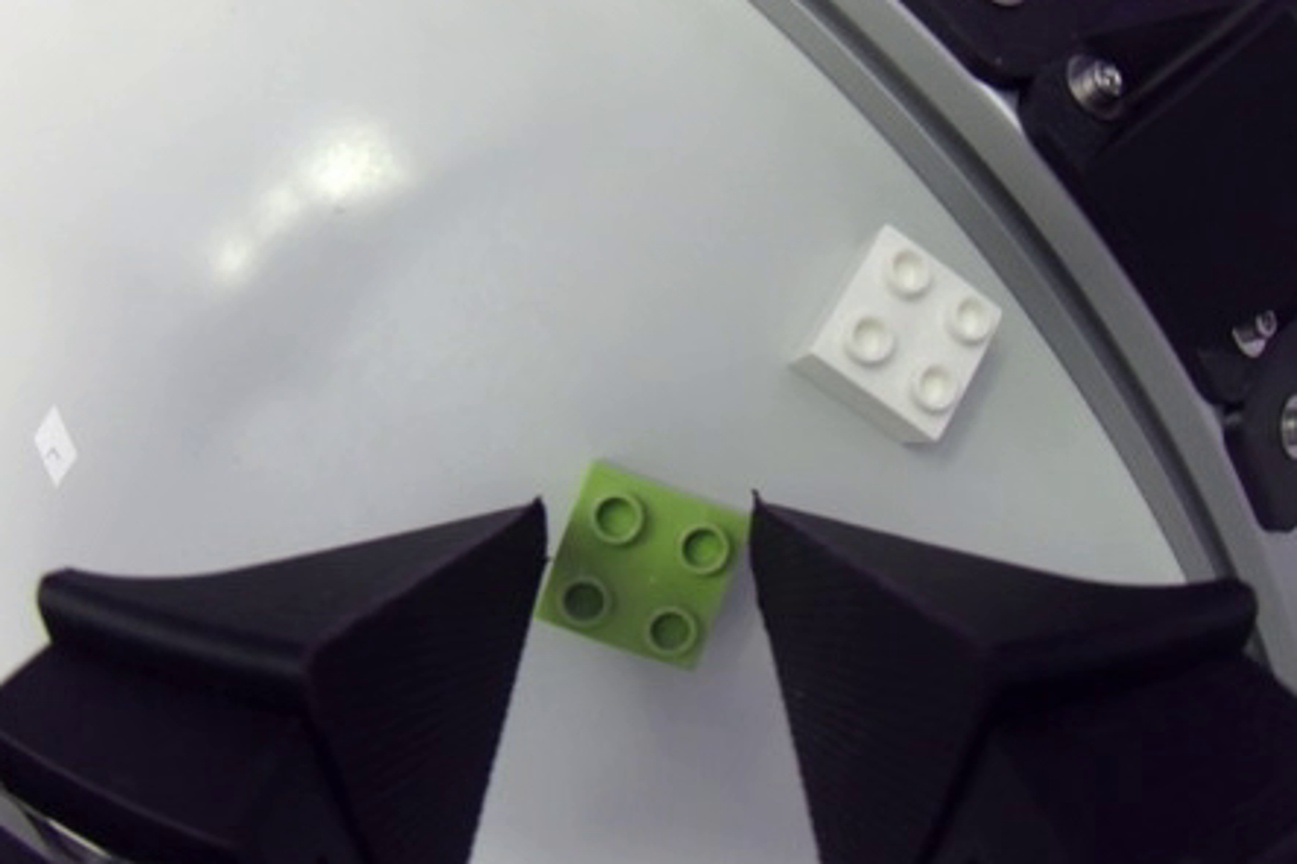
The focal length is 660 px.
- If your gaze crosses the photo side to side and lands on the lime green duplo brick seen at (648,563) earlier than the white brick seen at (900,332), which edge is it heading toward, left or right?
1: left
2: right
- 2
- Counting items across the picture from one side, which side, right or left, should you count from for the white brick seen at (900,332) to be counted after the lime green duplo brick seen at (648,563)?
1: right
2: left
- 2
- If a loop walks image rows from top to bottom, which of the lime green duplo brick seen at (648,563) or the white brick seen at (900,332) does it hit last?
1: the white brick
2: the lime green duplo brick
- 2
